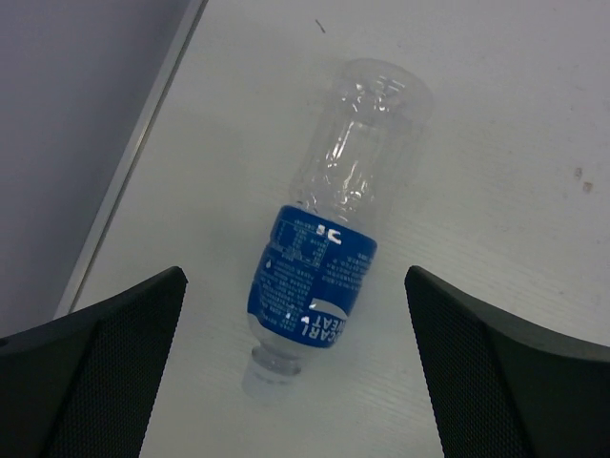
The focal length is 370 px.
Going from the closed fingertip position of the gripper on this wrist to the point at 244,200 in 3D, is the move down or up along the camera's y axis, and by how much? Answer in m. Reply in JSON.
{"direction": "up", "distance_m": 0.047}

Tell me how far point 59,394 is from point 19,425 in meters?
0.011

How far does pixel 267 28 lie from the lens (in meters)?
0.274

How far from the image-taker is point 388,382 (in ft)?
0.820

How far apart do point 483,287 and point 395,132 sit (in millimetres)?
122

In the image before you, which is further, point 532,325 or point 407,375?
point 407,375

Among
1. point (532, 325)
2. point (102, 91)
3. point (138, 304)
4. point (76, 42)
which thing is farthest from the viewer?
point (102, 91)

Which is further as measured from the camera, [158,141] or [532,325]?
[158,141]

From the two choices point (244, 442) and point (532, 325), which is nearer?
point (532, 325)

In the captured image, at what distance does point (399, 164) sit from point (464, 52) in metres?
0.092

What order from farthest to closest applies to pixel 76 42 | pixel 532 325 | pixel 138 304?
pixel 76 42
pixel 138 304
pixel 532 325

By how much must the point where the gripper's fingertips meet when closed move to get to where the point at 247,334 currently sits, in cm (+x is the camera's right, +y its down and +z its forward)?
(-3.7, 4.8, 11.3)

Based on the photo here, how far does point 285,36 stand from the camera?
0.894ft

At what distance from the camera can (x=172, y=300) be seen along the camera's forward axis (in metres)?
0.148

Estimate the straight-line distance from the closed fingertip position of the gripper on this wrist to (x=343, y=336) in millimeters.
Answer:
121

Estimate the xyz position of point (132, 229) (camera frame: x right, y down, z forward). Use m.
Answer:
(-0.132, -0.002, 0.274)

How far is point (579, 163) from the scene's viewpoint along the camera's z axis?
24.7cm

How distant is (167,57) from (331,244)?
20.8 cm

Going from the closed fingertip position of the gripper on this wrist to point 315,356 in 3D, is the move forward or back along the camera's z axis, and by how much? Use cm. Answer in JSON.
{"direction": "forward", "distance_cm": 10.8}

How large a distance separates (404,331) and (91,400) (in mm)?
198

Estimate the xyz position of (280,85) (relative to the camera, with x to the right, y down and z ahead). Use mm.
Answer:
(-22, -107, 270)

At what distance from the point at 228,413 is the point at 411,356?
0.133 m

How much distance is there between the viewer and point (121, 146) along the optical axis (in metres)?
0.292

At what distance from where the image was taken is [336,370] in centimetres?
25.4

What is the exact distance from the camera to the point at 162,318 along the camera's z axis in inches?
5.45

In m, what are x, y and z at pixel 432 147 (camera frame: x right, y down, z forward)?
(0.084, -0.059, 0.257)

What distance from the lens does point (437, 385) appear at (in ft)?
0.350
